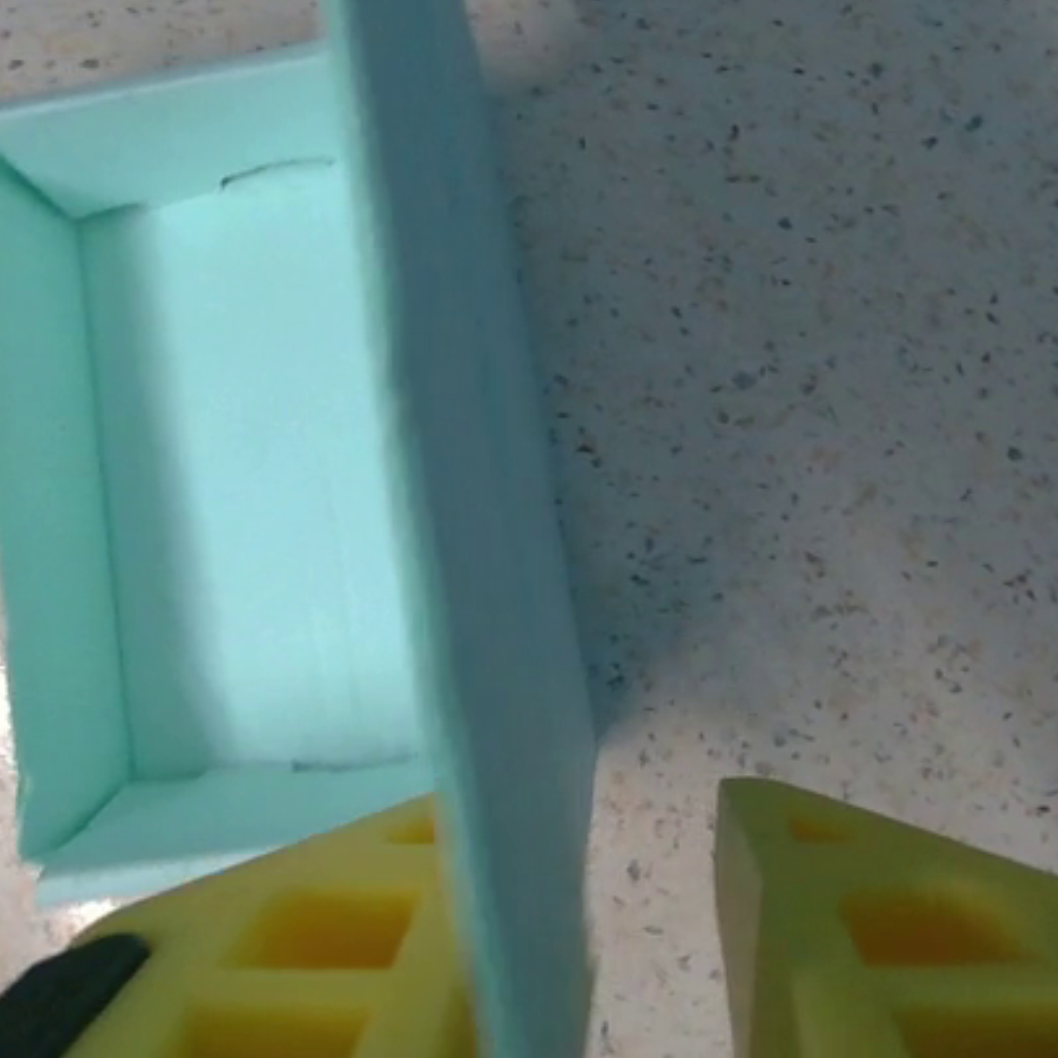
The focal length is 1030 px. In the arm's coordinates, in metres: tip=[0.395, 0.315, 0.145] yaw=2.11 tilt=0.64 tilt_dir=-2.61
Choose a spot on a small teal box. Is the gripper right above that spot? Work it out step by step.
Small teal box: pixel (283, 568)
Spot straight below the gripper: (613, 717)
Gap right in the image ≈ -0.073 m
Gap up in the image ≈ 0.033 m
Image right, in the arm's axes = (cos(yaw), sin(yaw)) = (cos(2.11), sin(2.11)) = (-0.513, 0.858)
Image up, in the arm's axes = (-sin(yaw), cos(yaw)) = (-0.858, -0.513)
Move = gap right × image right + gap up × image up = -0.073 × (-0.513, 0.858) + 0.033 × (-0.858, -0.513) = (0.009, -0.080) m
Target = tip + move = (0.395, 0.315) + (0.009, -0.080) = (0.404, 0.235) m
Length of the move = √(0.009² + (-0.080)²) = 0.081 m
Lined up (within 0.02 m)? 0.081 ≥ 0.02, so no
